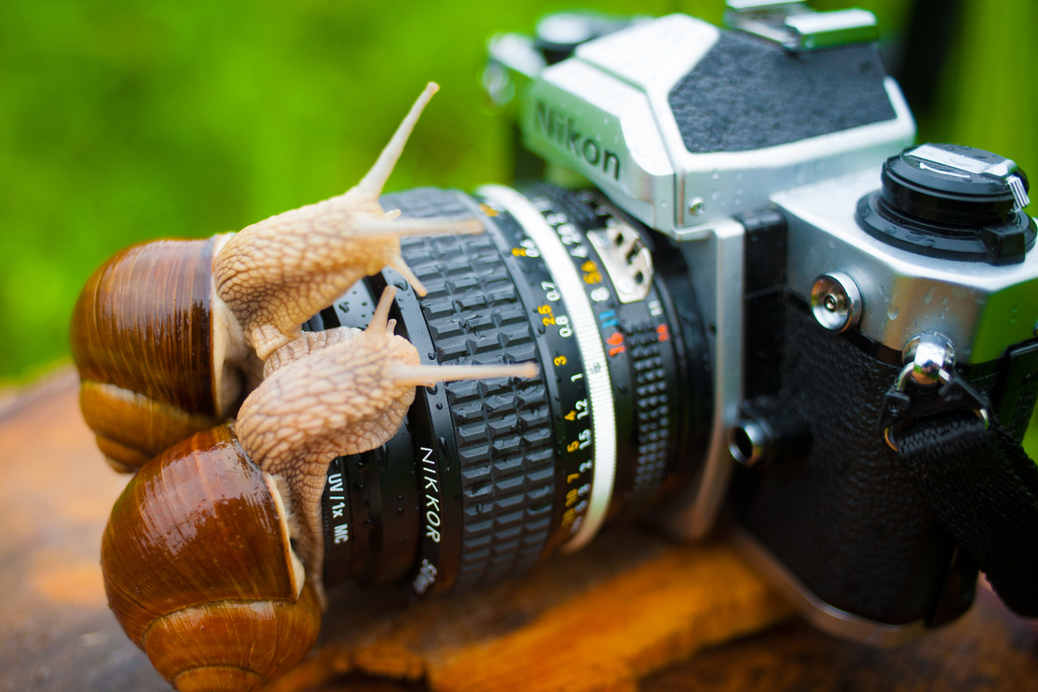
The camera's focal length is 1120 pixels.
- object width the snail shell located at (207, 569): 0.036m
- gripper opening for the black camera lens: 0.068m
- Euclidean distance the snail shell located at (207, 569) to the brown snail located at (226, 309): 0.039m
